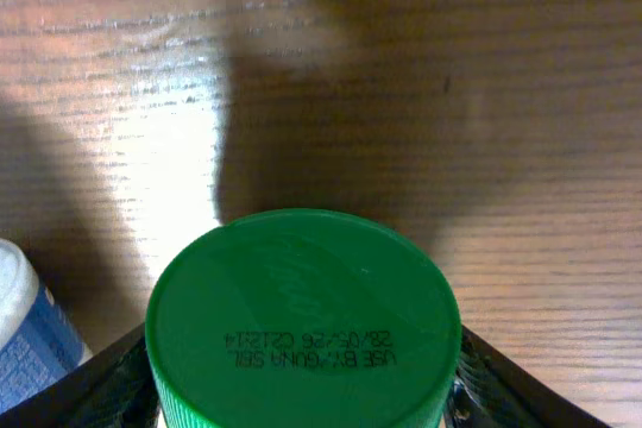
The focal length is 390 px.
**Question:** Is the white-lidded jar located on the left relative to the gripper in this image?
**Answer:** Yes.

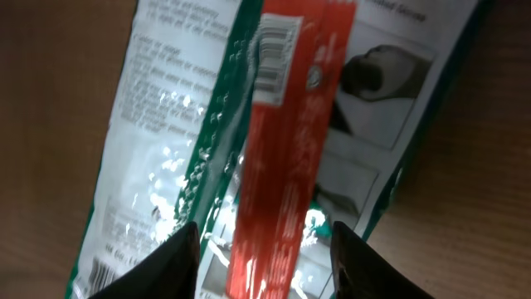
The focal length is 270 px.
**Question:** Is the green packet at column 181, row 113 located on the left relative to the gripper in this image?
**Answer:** Yes.

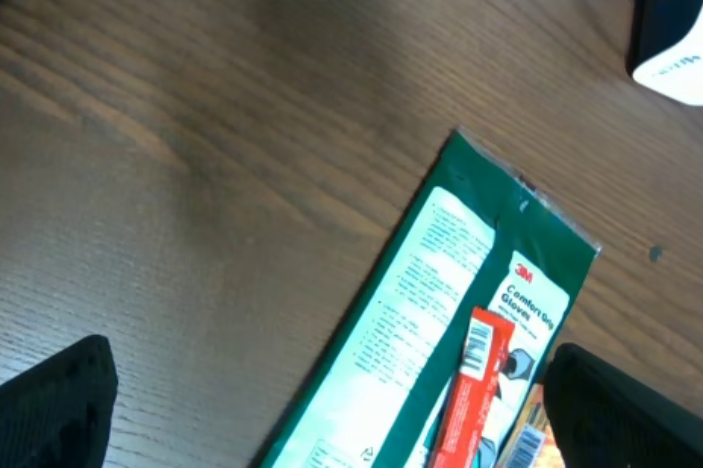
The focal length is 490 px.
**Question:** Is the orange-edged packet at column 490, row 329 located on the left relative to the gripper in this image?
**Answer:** No.

